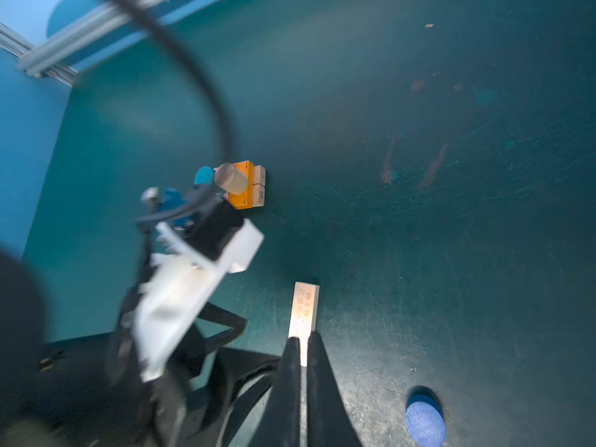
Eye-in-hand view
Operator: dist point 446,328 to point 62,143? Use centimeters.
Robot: 84.8cm.
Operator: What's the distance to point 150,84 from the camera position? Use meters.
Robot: 0.498m.
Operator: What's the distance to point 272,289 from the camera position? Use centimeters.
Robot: 30.8cm.
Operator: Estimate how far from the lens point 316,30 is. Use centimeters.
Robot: 35.1cm.
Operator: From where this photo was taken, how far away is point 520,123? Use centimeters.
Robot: 23.4cm.
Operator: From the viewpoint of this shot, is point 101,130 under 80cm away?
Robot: Yep.
